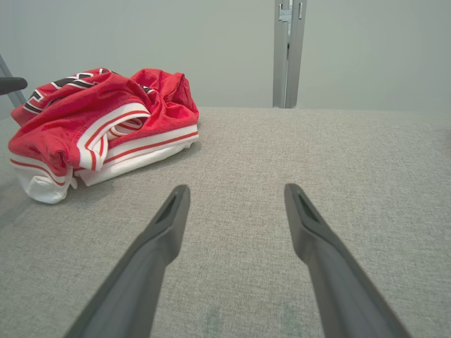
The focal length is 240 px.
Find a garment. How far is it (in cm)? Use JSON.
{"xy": [105, 122], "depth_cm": 24.9}
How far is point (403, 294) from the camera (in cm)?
15.0
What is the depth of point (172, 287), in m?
0.17
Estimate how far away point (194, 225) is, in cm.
20.6
